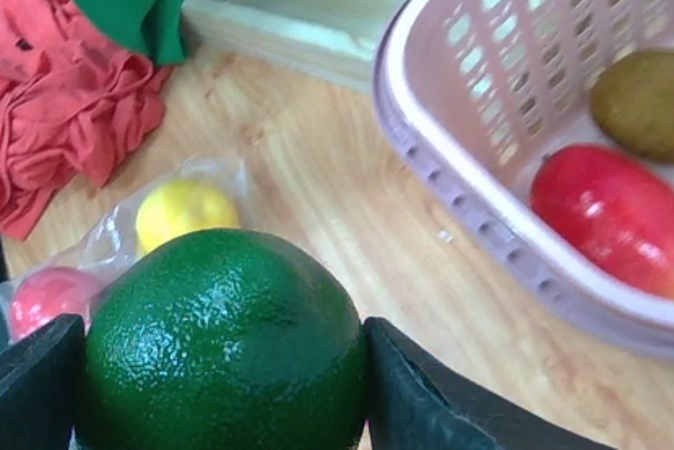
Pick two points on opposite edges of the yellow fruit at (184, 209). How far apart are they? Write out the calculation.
Actual size: about 7.1 cm
Edges: (136, 223), (230, 197)
Size in pixels = sqrt((230 - 136)^2 + (223 - 197)^2) = 98 px
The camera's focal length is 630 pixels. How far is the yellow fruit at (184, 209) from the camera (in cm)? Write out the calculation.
Depth = focal length * actual size / size in pixels = 630 * 7.1 / 98 = 45.6 cm
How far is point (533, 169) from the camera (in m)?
0.394
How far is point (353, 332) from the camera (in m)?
0.126
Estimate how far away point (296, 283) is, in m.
0.119
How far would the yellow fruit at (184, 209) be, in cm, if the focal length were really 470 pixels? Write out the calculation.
Depth = focal length * actual size / size in pixels = 470 * 7.1 / 98 = 34.1 cm
